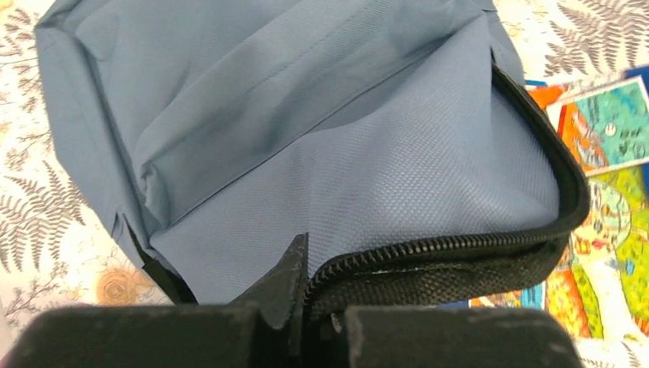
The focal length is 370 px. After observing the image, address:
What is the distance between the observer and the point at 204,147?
295mm

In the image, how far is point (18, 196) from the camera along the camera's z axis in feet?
1.19

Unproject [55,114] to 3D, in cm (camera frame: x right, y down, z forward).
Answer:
(-23.9, -6.1, 32.2)

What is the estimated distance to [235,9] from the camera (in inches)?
11.55

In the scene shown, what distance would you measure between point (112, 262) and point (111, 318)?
0.38m

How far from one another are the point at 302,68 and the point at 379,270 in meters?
0.20

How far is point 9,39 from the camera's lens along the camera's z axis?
1.209 feet

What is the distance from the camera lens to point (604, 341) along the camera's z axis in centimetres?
34.3

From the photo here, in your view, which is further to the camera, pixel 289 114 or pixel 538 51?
pixel 538 51

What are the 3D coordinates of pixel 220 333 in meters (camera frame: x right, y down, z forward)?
(-0.009, 0.013, 0.032)

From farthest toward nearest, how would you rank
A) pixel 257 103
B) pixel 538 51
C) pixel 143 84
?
pixel 538 51 > pixel 143 84 > pixel 257 103

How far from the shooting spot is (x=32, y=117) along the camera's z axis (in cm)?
36.6

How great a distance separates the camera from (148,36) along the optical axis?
1.036ft

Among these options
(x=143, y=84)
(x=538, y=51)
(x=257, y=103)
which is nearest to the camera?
(x=257, y=103)

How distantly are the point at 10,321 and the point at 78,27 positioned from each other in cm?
29.6

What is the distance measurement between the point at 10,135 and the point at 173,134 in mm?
211

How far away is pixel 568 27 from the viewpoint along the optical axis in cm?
35.3

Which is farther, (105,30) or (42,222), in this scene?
(42,222)

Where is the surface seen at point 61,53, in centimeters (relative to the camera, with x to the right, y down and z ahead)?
(-23.1, -11.4, 32.0)

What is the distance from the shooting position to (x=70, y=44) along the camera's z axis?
12.58 inches

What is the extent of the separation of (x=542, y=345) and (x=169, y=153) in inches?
12.05

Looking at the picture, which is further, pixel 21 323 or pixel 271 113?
pixel 21 323

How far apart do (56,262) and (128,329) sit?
419 mm
